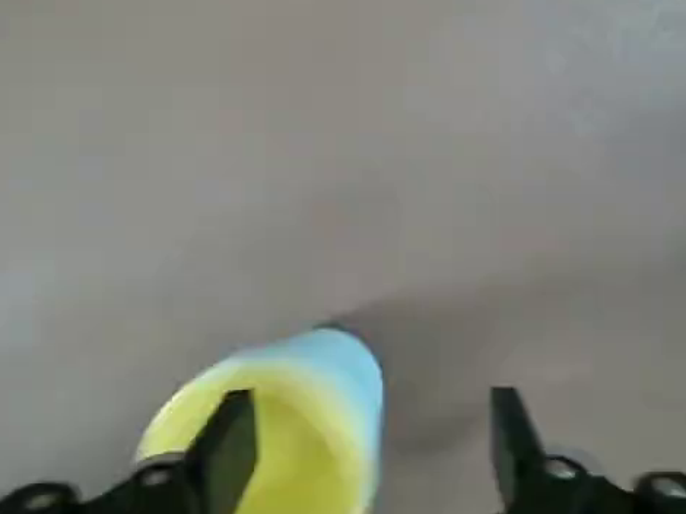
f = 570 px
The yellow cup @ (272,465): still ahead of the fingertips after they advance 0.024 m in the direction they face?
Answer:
No.
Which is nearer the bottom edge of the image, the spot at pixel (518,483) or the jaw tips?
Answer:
The spot at pixel (518,483).
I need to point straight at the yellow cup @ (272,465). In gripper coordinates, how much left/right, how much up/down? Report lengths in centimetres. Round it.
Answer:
left: 3 / down: 3
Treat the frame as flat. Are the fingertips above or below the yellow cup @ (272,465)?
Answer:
Above.
